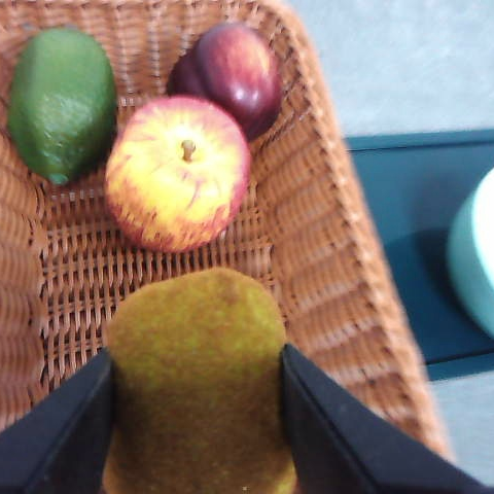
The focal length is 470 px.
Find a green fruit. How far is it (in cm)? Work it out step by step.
Pixel: (61, 100)
Edges: (57, 184), (67, 28)
Size in the image = √((67 − 57)² + (184 − 28)²) = 156 px
Real size ≈ 8.1 cm
Depth = focal length × real size / size in the image = 470 × 8.1 / 156 = 24.4 cm
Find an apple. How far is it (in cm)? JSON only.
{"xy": [178, 172], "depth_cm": 20.6}
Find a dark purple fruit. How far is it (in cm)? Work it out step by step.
Pixel: (237, 72)
Edges: (190, 49), (281, 101)
Size in the image = √((281 − 190)² + (101 − 49)²) = 105 px
Real size ≈ 5.7 cm
Depth = focal length × real size / size in the image = 470 × 5.7 / 105 = 25.5 cm
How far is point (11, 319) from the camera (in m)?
0.217
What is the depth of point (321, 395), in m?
0.093
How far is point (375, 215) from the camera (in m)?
0.304
